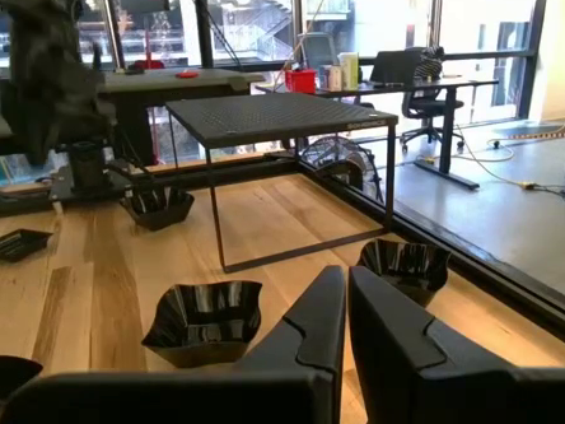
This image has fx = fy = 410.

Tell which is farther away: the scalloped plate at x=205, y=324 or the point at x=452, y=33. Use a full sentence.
Between the scalloped plate at x=205, y=324 and the point at x=452, y=33, the greater distance from the camera belongs to the point at x=452, y=33.
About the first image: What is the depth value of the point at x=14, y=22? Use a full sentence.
In camera coordinates, the point at x=14, y=22 has a depth of 46.6 centimeters.
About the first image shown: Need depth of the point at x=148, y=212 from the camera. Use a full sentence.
Looking through the camera, the point at x=148, y=212 is about 60.4 centimeters away.
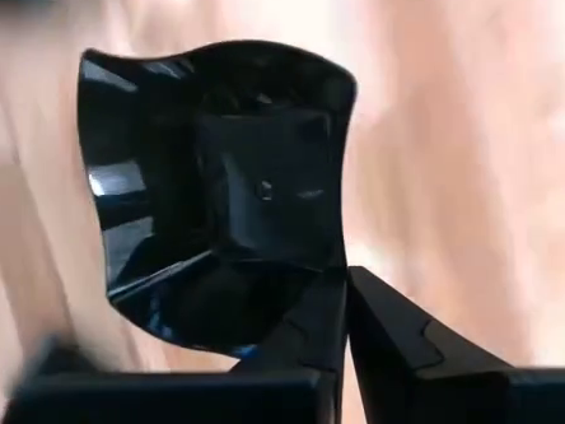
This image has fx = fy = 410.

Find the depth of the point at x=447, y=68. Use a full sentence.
The depth of the point at x=447, y=68 is 19.4 centimeters.
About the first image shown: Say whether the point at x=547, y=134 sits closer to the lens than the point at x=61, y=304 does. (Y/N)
N
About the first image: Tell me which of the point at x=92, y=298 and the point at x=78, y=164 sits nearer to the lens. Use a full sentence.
From the camera's viewpoint, the closer of the point at x=92, y=298 and the point at x=78, y=164 is the point at x=92, y=298.
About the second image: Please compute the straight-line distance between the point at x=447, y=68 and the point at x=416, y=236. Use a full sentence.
The vector from the point at x=447, y=68 to the point at x=416, y=236 has a length of 8.3 centimeters.
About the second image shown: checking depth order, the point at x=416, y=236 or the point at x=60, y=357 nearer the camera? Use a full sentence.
Of the point at x=416, y=236 and the point at x=60, y=357, the shallower in depth is the point at x=416, y=236.
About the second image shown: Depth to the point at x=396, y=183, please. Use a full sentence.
In camera coordinates, the point at x=396, y=183 has a depth of 20.5 centimeters.
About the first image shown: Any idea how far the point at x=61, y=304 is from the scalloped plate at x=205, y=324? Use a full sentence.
The real-world distance between the point at x=61, y=304 and the scalloped plate at x=205, y=324 is approximately 16.5 centimeters.
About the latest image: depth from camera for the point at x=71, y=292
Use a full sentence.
In camera coordinates, the point at x=71, y=292 has a depth of 25.8 centimeters.
